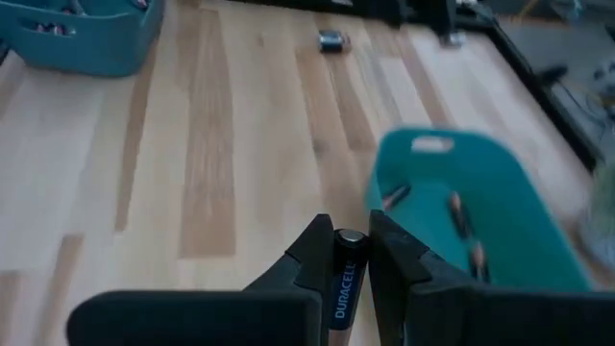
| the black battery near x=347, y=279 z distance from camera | 3.9 in |
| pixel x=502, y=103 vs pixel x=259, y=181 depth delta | 6.9 in |
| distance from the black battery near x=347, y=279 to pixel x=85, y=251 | 9.4 in |
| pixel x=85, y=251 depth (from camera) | 9.6 in |
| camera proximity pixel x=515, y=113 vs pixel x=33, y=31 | Pixel x=33, y=31 |
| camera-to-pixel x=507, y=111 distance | 18.9 in |
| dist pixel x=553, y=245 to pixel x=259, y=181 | 10.5 in |
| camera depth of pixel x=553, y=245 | 10.2 in |
